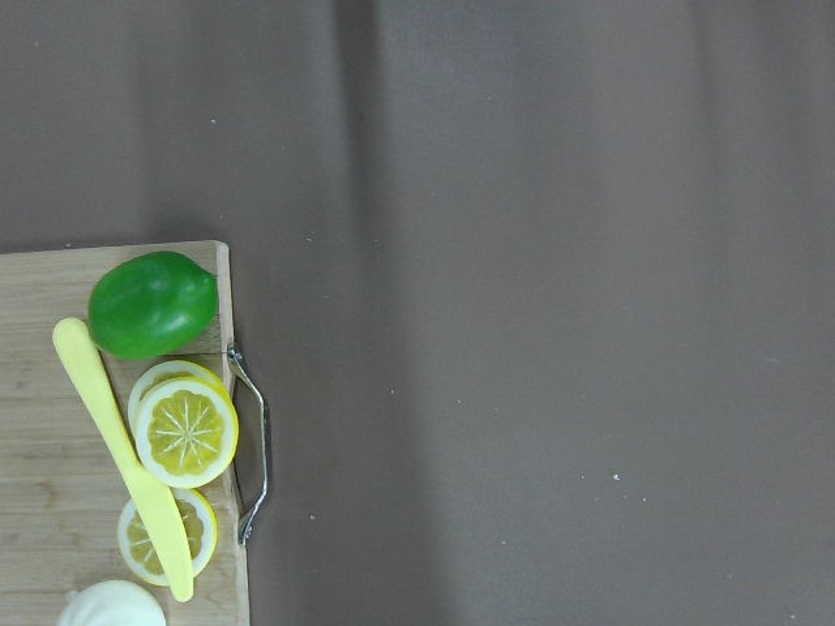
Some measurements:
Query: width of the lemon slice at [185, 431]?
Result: 2.3 inches
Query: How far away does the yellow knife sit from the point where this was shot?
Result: 13.3 inches
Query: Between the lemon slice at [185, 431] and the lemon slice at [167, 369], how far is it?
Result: 1.4 inches
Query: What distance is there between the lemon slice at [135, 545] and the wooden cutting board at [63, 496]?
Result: 2.1 inches
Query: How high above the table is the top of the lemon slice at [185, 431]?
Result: 1.3 inches
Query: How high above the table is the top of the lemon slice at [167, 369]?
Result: 1.0 inches
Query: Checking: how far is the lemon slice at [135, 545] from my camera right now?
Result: 13.5 inches
